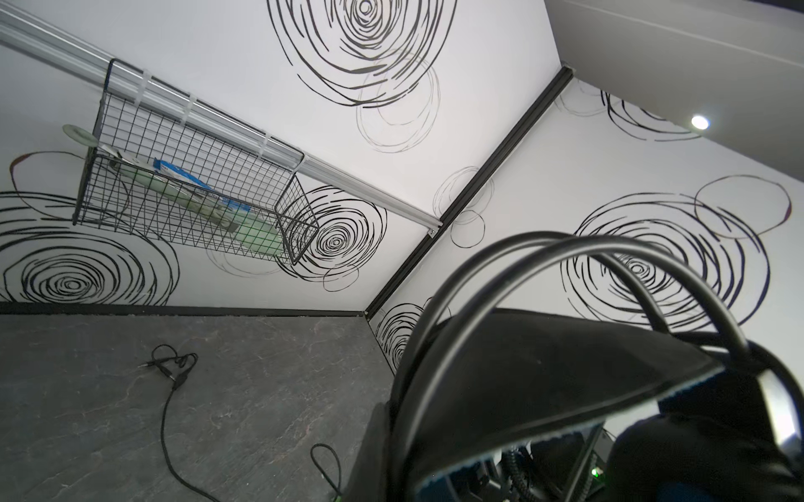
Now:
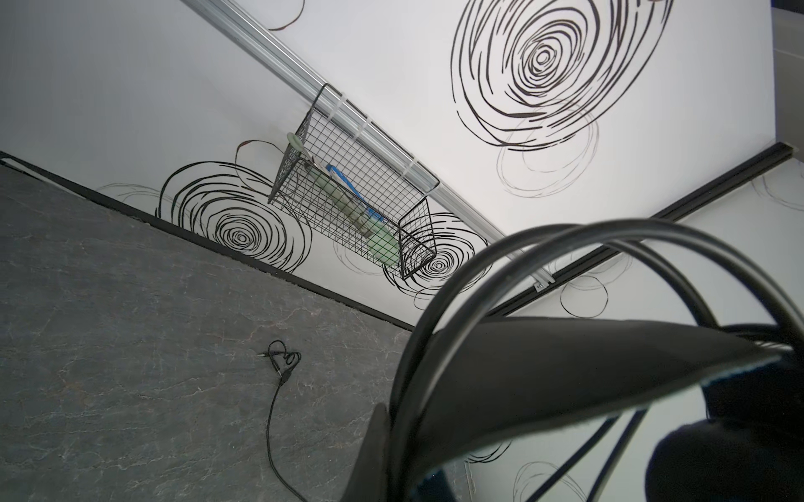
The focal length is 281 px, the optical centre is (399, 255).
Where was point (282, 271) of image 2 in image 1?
[151, 306]
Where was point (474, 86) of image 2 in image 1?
[307, 44]
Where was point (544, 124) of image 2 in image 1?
[388, 77]
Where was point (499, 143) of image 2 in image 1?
[352, 103]
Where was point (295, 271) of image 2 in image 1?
[170, 301]
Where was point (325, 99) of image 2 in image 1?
[121, 80]
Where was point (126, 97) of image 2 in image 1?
out of view
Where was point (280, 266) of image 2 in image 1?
[146, 302]
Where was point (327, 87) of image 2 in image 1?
[116, 63]
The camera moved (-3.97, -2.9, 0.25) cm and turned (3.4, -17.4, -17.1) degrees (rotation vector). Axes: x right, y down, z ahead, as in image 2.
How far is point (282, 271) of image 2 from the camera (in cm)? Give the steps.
In image 1: (151, 306)
Lens distortion: small
With the camera's turn undone = (151, 306) rotated by (-3.4, 17.4, 17.1) degrees = (267, 261)
Parallax in x = 267 - 282 = -15 px
Pixels from centre = 267 - 399 = -132 px
Depth = (focal length · move right - pixels from centre · move ahead) / parallax = (281 · (-3.97) - (-132) · 0.25) / (-15) = (-1115.57 - (-33)) / (-15) = -1082.57 / (-15) = 72.2 cm
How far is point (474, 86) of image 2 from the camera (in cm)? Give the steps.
In image 1: (307, 44)
Lens distortion: small, but non-square pixels can throw off triangulation
Estimated depth ≈ 47.2 cm
